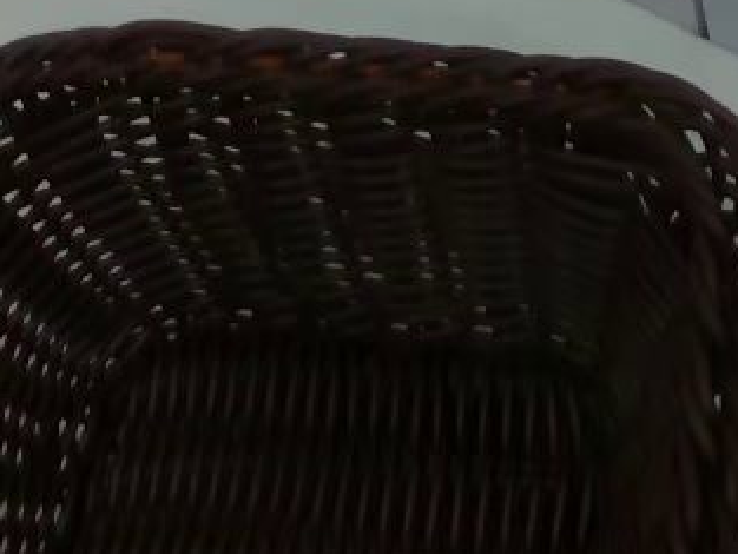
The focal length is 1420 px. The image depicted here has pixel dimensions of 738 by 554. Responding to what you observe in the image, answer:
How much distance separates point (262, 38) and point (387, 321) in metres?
0.090

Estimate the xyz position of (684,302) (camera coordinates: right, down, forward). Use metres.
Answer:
(0.058, 0.005, 0.262)

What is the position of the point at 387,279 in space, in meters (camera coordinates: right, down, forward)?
(0.005, 0.001, 0.353)

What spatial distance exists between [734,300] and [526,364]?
4.22 inches

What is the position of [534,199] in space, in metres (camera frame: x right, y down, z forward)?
(0.035, -0.017, 0.304)

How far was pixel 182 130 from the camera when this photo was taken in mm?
327

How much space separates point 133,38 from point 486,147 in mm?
85

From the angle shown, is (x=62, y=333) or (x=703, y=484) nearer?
(x=703, y=484)

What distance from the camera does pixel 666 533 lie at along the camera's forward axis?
238 mm

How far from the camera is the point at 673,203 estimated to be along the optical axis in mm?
270

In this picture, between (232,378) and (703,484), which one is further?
(232,378)

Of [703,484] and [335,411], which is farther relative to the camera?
[335,411]

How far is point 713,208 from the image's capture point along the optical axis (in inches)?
10.17

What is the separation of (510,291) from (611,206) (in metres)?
0.056

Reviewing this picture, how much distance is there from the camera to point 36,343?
36.9cm

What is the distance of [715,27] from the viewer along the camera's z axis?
1.246 ft

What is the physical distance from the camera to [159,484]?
1.219 ft

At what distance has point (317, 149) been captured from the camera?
0.315m

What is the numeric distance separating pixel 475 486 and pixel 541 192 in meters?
0.082

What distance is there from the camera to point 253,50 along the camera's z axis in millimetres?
307

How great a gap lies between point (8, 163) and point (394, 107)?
0.331 feet
